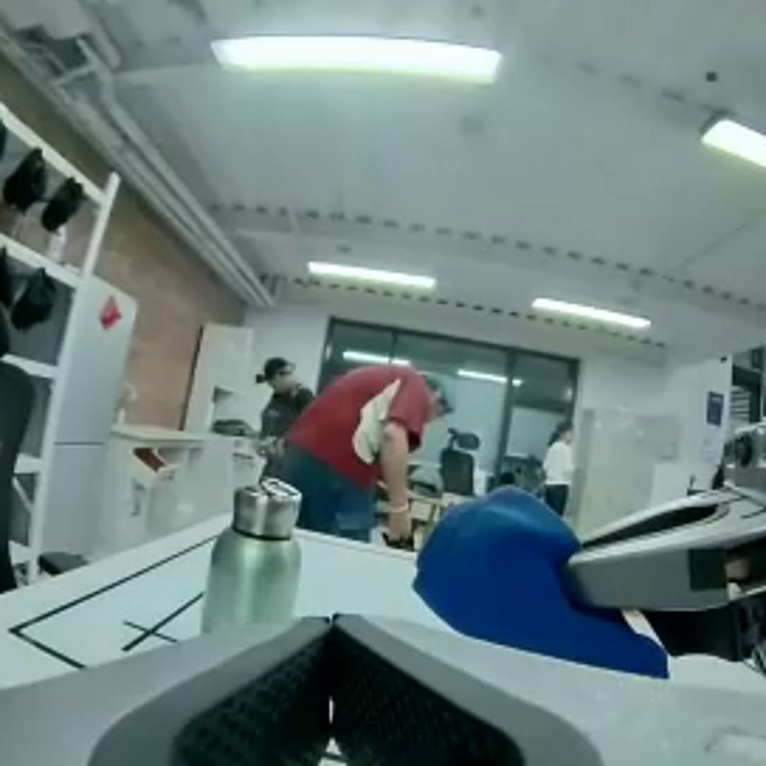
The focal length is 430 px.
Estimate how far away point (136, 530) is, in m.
2.744
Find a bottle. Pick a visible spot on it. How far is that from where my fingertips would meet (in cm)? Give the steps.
Where the fingertips would meet: at (362, 599), depth ≈ 11.0 cm
Bottle: at (254, 559), depth ≈ 31.5 cm
Ahead = object depth − fingertip depth = 31.5 − 11.0 = 20.5 cm
Right of the fingertips ≈ -6.8 cm
Down from the fingertips ≈ 6.7 cm
Total distance = √(ahead² + right² + down²) = √(20.5² + (-6.8)² + 6.7²) = 22.6 cm
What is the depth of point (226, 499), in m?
4.228
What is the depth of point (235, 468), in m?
4.373
